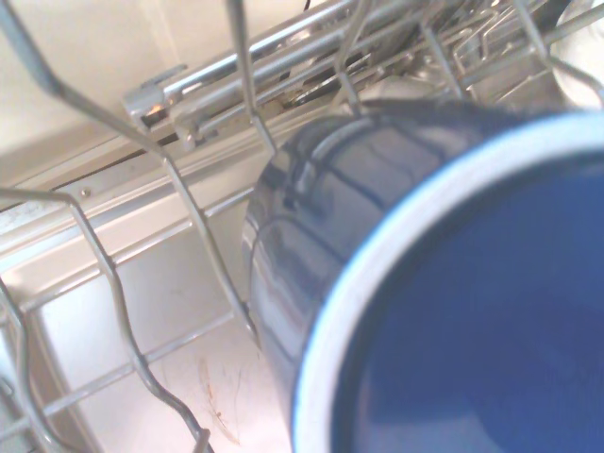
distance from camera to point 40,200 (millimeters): 453
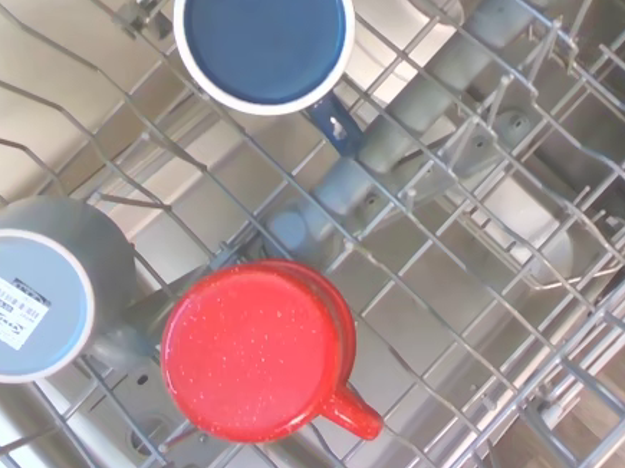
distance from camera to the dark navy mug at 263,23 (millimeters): 416
